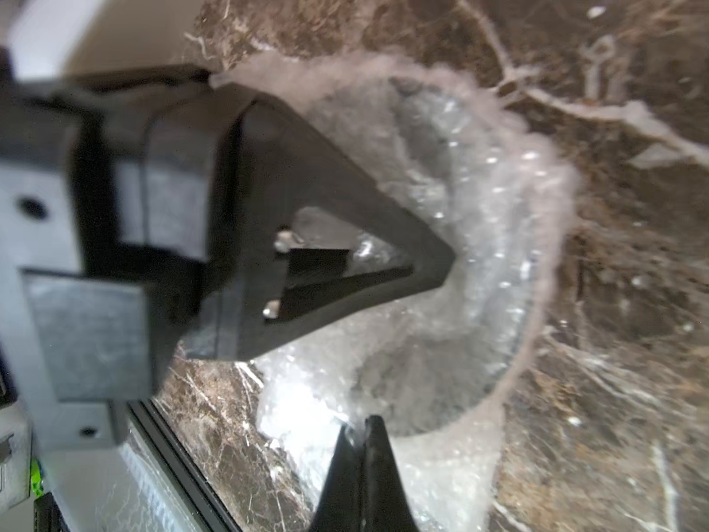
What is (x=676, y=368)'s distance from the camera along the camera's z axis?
4.37 inches

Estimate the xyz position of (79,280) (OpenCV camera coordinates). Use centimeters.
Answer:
(-4.0, 0.2, 4.5)

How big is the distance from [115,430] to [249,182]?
0.177 ft

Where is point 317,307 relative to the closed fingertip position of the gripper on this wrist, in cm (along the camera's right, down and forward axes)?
(-1.5, -3.8, 0.0)

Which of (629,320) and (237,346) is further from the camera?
(629,320)

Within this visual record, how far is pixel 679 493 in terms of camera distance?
0.379 feet

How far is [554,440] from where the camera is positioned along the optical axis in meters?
0.136

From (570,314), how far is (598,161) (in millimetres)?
59

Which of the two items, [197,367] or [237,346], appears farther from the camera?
[197,367]

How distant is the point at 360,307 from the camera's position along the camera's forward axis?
0.104 metres

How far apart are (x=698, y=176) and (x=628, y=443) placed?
101 millimetres

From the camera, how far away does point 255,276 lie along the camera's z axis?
77 millimetres

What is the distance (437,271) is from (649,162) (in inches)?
3.44

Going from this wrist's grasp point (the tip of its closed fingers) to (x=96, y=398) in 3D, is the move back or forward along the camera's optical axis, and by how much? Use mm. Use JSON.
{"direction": "back", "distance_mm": 39}

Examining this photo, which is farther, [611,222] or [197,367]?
[197,367]

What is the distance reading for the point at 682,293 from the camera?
0.352 feet

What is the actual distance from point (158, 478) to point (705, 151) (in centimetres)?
50.7

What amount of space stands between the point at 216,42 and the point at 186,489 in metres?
0.400

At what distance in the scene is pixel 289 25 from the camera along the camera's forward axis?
0.180 meters

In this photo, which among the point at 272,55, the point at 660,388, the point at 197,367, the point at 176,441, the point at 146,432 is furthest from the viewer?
the point at 146,432

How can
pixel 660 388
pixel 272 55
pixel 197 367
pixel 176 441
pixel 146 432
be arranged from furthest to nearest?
pixel 146 432, pixel 176 441, pixel 197 367, pixel 272 55, pixel 660 388

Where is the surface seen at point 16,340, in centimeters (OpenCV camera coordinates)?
(-5.2, 1.1, 4.7)

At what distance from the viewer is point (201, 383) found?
0.935 feet

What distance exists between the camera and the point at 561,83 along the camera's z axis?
11.7 cm

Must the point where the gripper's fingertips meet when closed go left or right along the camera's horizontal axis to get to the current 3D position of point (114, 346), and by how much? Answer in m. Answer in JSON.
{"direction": "left", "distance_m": 0.044}

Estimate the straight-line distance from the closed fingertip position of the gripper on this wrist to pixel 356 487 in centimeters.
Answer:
2.8

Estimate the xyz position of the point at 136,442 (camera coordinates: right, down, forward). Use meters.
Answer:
(-0.264, 0.199, 0.370)
